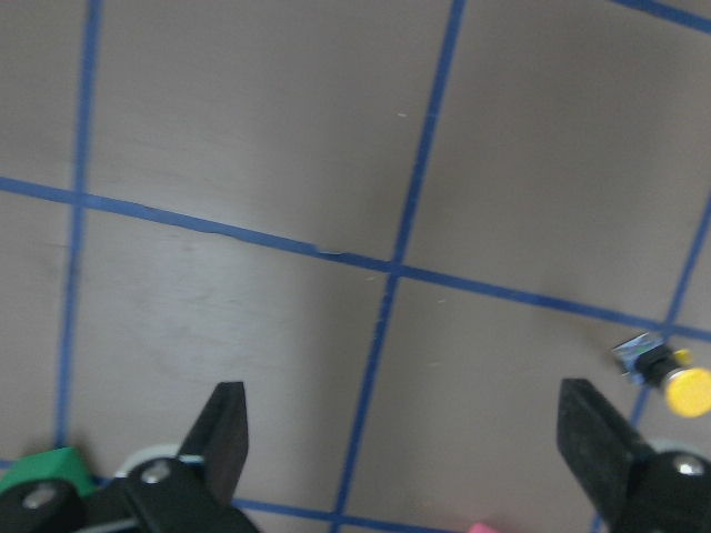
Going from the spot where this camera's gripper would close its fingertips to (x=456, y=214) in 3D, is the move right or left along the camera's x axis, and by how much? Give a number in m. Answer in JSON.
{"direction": "right", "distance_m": 0.060}

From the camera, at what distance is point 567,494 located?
47.4cm

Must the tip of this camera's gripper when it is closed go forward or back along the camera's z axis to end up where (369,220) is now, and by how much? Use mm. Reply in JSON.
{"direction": "forward", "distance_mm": 241}

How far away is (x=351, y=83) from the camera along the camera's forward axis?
0.375 meters

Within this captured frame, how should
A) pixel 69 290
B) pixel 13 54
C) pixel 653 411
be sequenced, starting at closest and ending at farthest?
pixel 13 54, pixel 69 290, pixel 653 411

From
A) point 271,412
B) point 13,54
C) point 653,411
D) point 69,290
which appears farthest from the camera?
point 653,411

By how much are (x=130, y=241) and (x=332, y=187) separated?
0.515ft

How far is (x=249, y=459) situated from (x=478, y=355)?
0.213m

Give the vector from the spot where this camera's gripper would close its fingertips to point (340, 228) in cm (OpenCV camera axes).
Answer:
(-3.0, -6.7, 24.0)

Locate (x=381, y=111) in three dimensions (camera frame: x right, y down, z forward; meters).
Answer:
(0.013, -0.113, 0.381)

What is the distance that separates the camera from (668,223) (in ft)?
1.378

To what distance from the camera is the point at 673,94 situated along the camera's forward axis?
0.395 m

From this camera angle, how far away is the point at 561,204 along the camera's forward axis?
0.409 meters

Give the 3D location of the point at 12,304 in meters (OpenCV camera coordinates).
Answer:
(-0.268, 0.030, 0.394)

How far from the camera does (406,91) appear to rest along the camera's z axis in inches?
14.92

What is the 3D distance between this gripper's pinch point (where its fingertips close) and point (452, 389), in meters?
0.296

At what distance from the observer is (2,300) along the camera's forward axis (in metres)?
0.393

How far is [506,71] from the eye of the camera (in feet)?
1.250

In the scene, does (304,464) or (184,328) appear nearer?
(184,328)

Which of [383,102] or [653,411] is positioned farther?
[653,411]

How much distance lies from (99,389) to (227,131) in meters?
0.230

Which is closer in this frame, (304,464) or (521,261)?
(521,261)

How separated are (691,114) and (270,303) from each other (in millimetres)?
359

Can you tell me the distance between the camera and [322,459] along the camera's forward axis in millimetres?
447

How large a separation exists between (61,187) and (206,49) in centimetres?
14.5

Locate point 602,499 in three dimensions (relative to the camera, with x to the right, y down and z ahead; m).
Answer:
(0.053, 0.052, 0.116)

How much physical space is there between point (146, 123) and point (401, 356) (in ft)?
0.865
